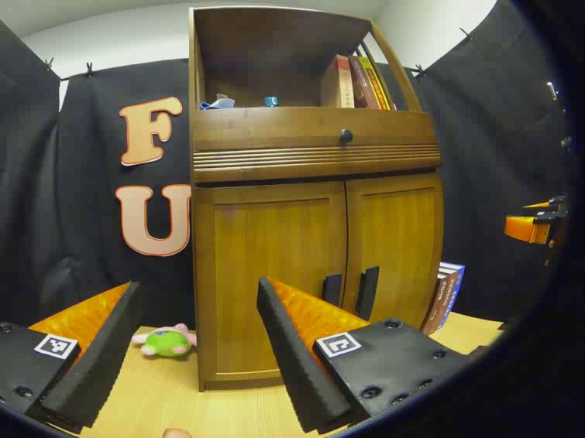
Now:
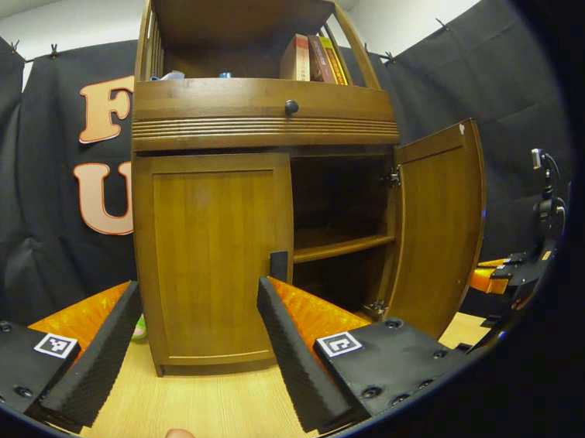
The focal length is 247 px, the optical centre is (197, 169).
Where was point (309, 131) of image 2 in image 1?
[362, 159]
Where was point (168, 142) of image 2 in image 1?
[230, 174]
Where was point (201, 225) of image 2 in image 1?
[261, 254]
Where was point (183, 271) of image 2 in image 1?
[240, 297]
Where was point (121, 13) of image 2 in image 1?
[155, 31]
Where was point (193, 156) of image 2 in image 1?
[254, 187]
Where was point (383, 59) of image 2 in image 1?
[414, 72]
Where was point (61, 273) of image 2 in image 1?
hidden
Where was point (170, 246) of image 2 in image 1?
[229, 274]
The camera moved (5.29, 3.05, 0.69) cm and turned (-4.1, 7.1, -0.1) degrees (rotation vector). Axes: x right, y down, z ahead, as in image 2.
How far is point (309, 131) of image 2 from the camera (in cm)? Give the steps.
In image 1: (362, 159)
Lens distortion: too large to triangulate
Estimated depth ≈ 44.0 cm
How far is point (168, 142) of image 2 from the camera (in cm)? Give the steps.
In image 1: (230, 174)
Lens distortion: small
With the camera's turn undone = (230, 174) rotated by (4.1, -7.1, 0.1) degrees = (199, 156)
Disparity in x = 199 - 168 = 31 px
Pixels from centre = 199 - 197 = 2 px
Depth = (focal length * move right - pixels from centre * move ahead) / disparity = (247 * 5.29 - 2 * 0.69) / 31 = (1306.63 - 1.38) / 31 = 1305.25 / 31 = 42.1 cm
